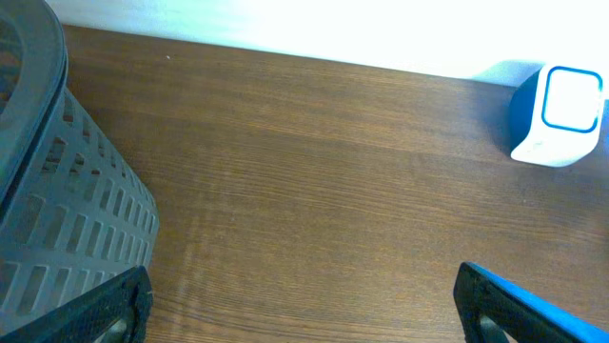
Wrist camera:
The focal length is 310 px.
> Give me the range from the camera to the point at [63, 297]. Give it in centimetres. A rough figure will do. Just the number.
21
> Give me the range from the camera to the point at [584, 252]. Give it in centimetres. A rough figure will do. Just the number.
42
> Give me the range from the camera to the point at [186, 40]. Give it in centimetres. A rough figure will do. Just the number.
53
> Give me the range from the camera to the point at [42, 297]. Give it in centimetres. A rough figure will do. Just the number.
19
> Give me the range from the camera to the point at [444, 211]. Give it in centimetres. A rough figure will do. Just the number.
43
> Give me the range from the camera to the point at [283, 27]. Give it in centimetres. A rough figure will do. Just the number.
48
